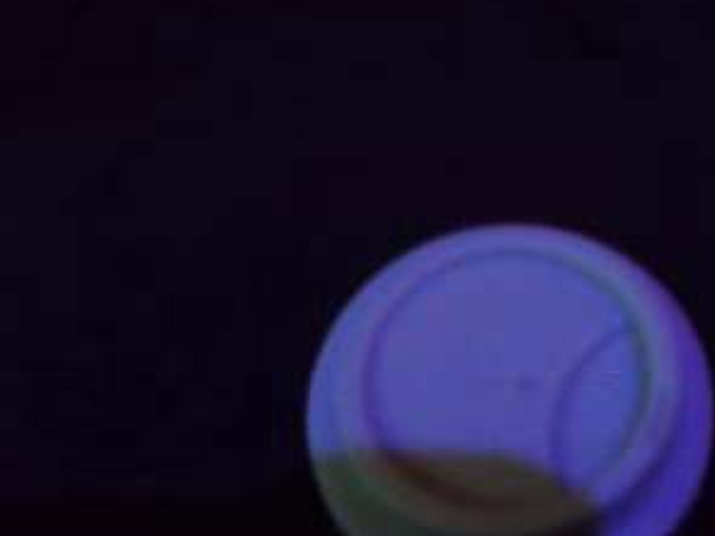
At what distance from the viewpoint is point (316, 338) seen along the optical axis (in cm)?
15.6

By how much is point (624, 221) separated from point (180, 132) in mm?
72

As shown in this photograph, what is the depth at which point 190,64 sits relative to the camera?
0.611ft

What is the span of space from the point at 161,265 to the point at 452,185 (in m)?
0.045

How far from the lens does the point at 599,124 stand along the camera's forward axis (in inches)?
7.01

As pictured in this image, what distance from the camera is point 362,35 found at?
0.190 m

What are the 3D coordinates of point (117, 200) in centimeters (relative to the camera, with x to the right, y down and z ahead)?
(-3.6, -1.0, 17.0)

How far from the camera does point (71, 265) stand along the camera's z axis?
0.163 meters

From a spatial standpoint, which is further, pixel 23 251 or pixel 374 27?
pixel 374 27

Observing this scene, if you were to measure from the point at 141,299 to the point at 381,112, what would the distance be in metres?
0.050

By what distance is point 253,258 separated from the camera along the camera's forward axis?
0.164 m

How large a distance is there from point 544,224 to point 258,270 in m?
0.043

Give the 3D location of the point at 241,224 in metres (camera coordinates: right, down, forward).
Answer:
(-0.017, -0.007, 0.167)

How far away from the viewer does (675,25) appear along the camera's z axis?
7.56 inches

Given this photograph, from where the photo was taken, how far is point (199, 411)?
150 millimetres

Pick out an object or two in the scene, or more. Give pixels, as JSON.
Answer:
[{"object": "capsule", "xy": [510, 408]}]
